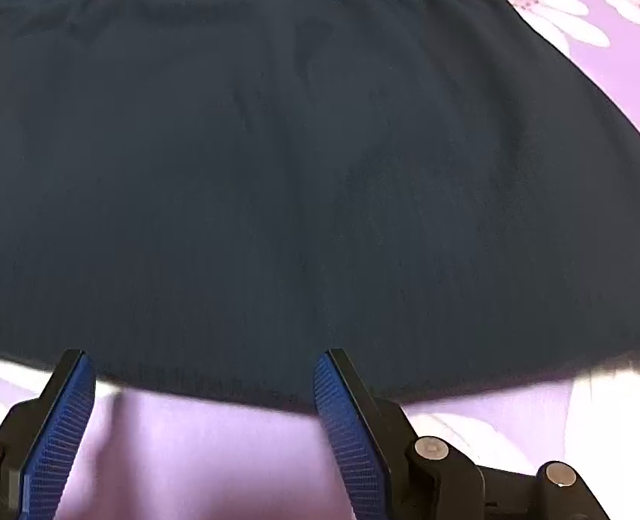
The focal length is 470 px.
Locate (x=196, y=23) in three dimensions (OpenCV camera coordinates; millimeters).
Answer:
(-62, -130, 227)

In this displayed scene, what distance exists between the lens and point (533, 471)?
136 millimetres

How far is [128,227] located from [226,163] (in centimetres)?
4.3

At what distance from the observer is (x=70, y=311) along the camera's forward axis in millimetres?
135

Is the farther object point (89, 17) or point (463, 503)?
point (89, 17)

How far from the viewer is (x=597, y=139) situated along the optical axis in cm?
18.5

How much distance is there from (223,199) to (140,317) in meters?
0.050

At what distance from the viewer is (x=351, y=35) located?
228 mm

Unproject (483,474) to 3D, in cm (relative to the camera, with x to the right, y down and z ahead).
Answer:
(3.4, 4.1, 8.2)

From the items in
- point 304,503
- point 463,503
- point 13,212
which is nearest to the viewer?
point 463,503

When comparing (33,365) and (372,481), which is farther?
(33,365)

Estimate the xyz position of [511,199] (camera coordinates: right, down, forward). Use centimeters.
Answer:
(7.3, -2.1, 16.4)

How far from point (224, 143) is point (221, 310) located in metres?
0.068

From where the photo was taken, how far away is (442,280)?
15.0 cm

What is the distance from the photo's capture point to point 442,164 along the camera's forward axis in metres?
0.171

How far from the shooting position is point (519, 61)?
0.216 metres

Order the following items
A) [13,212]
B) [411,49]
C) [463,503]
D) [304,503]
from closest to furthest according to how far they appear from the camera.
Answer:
1. [463,503]
2. [304,503]
3. [13,212]
4. [411,49]

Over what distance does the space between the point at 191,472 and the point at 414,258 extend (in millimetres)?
96

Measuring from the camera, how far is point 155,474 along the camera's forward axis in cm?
12.4

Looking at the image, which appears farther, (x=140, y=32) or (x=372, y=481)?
(x=140, y=32)

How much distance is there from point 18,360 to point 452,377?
0.472 feet

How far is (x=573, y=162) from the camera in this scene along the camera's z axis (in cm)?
17.4
